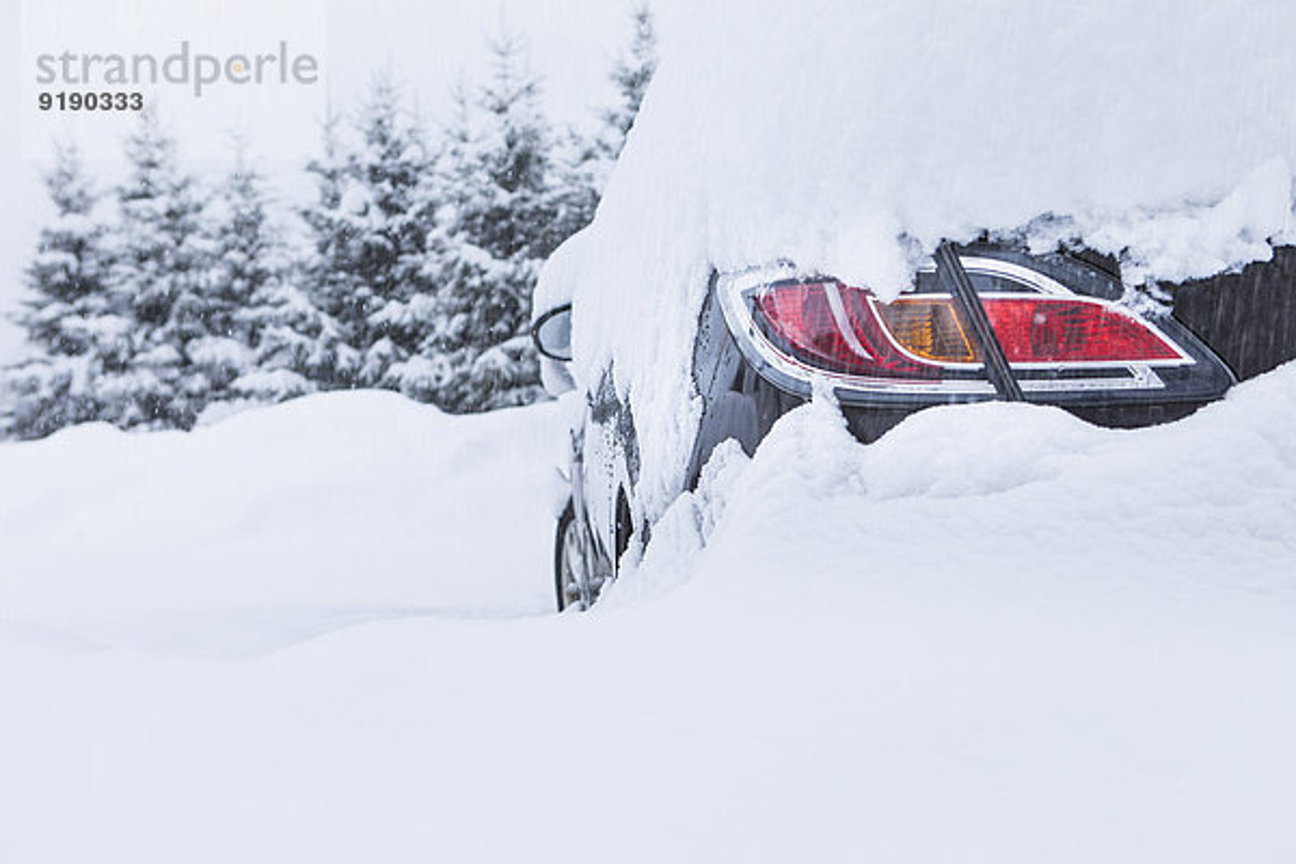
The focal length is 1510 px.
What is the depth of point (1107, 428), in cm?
268.7
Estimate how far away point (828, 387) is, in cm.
282.4
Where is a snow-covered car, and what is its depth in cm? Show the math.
Position in the image: (884, 368)
Edges: (573, 439), (1169, 309)
Size in pixels = sqrt((1169 - 573)**2 + (439 - 309)**2) = 610 px
Real size ~ 112.5 cm
Depth = focal length * real size / size in pixels = 1510 * 112.5 / 610 = 278.5 cm
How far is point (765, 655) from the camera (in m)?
2.457
